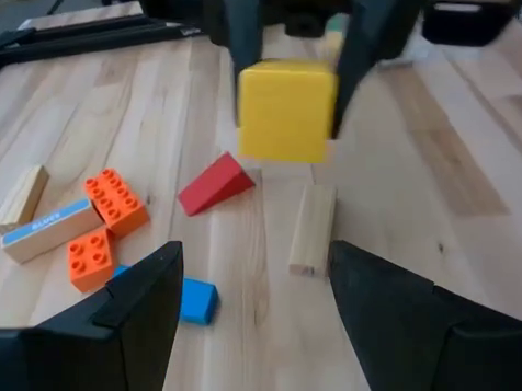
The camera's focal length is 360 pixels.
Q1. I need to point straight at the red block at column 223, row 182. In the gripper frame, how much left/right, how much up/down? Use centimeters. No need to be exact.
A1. You'd move 1 cm left and 3 cm down.

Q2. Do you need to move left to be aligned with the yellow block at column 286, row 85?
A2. No.

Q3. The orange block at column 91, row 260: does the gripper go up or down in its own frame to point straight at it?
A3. It's down.

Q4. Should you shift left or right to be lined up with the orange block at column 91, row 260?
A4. It's left for the orange block at column 91, row 260.

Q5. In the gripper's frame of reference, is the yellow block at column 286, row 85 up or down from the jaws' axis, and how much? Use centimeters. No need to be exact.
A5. Move the gripper 5 cm up.

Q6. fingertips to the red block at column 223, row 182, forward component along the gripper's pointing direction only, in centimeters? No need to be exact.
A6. Roughly 18 cm ahead of the tips.

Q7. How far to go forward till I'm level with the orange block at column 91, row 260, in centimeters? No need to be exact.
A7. About 13 cm, forward only.

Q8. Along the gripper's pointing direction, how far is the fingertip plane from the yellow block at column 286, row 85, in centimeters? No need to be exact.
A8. 2 cm in the pointing direction.

